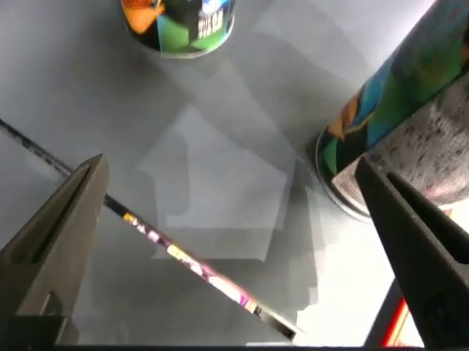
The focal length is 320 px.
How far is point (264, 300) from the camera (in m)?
0.150
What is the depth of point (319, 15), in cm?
20.7
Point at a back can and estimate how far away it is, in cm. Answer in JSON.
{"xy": [182, 19], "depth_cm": 16.6}
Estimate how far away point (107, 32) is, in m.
0.197
